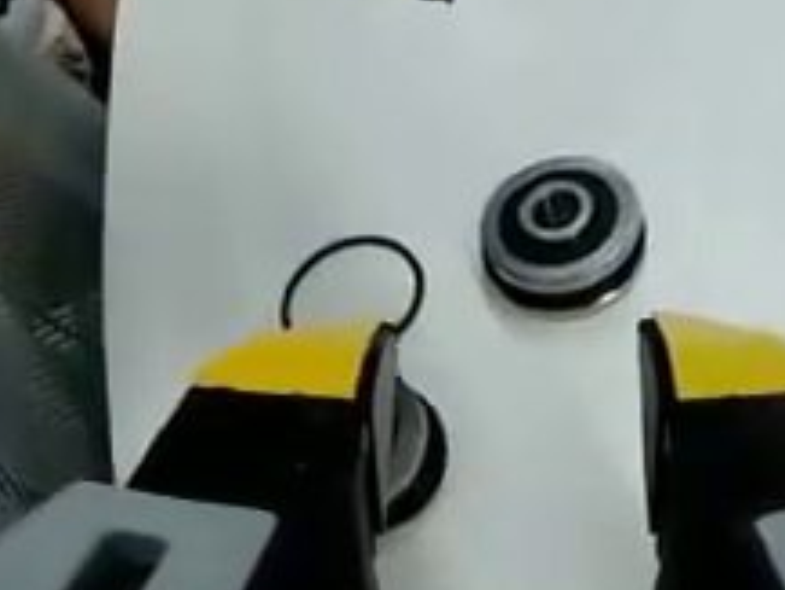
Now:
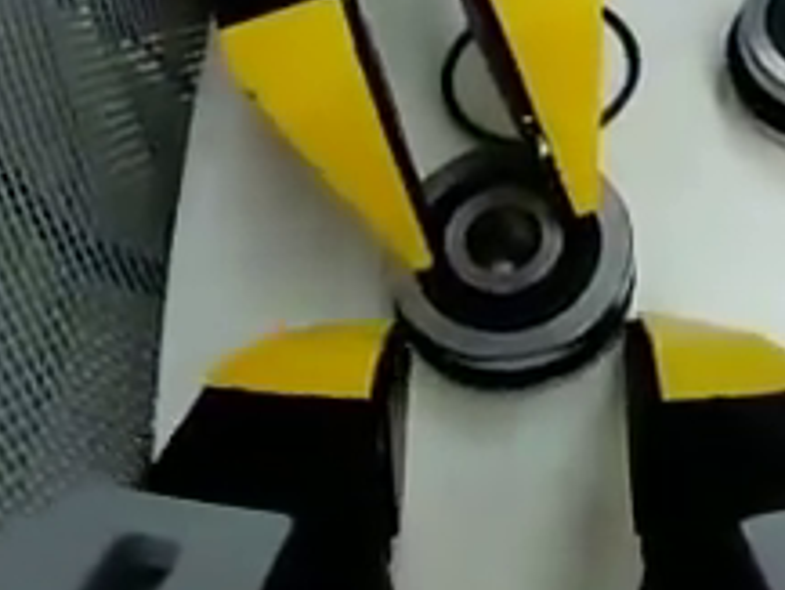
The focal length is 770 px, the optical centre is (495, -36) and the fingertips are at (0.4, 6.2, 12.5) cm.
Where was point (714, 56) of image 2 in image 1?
[475, 259]
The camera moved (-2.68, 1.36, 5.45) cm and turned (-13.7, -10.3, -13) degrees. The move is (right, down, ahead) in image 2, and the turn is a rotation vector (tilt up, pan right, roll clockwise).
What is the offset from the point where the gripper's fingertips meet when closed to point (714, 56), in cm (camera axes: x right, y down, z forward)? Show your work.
Match in image 1: (475, 259)
Lens distortion: too large to triangulate
Estimated depth: about 16.3 cm
Right of the camera: about 4.8 cm
Down from the camera: about 2.0 cm
Offset = (right, down, depth) - fingertips = (4.8, 2.0, 16.3) - (0.4, 6.2, 12.5) = (4.4, -4.2, 3.8) cm
Between the fingers? no
